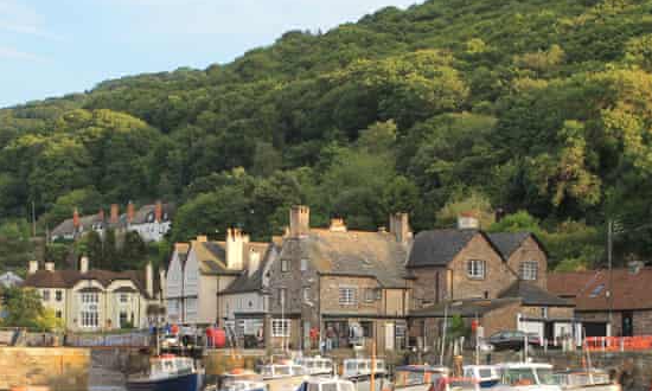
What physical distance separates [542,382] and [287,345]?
30434 millimetres

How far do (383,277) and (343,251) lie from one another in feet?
10.5

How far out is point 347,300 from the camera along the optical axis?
74.4 metres

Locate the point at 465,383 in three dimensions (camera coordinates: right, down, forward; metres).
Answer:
(5.74, 7.75, 46.87)

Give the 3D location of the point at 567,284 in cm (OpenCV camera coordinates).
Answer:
(1604, 595, 7577)

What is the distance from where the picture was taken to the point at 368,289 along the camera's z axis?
74.8 m

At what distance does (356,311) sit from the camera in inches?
2929

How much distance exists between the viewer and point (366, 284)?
74882mm

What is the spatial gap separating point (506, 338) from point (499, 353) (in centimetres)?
153

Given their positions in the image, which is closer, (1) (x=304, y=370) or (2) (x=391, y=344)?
(1) (x=304, y=370)

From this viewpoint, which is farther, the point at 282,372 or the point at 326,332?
the point at 326,332

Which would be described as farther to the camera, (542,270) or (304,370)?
(542,270)

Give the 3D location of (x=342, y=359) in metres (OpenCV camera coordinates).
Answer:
(0.98, 10.01, 69.43)

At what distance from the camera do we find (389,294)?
7497 centimetres

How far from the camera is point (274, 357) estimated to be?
230 ft

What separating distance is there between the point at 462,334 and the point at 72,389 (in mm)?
24946

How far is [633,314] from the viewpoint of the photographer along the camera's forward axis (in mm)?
69570

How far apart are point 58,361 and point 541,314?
105ft

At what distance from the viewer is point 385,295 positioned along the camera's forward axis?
74909 millimetres

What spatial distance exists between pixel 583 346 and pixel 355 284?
1747 cm

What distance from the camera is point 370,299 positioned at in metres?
74.8
